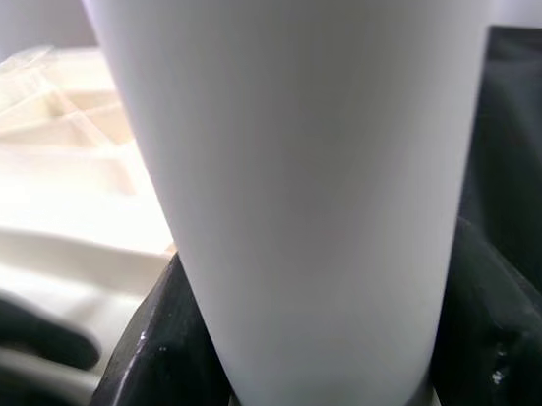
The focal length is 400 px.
### how far away is pixel (401, 390) from the camera in this shot
The camera is 59 millimeters from pixel (401, 390).

### please estimate depth for pixel (166, 305)
The depth is 62 millimeters.

### Looking at this photo, what's the depth of pixel (184, 311)?
Looks like 61 millimeters.

